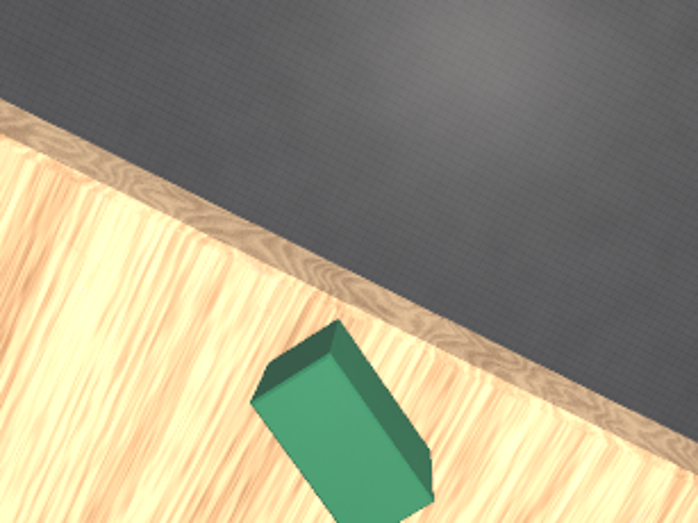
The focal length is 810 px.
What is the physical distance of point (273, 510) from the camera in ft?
0.629

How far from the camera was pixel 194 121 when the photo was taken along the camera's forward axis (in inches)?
42.32

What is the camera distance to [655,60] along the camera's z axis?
3.324ft

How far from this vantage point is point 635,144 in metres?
1.041

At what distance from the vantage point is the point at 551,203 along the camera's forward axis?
1068 millimetres

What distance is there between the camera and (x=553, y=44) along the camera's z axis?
1018mm

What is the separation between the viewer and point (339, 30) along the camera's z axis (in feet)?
3.388
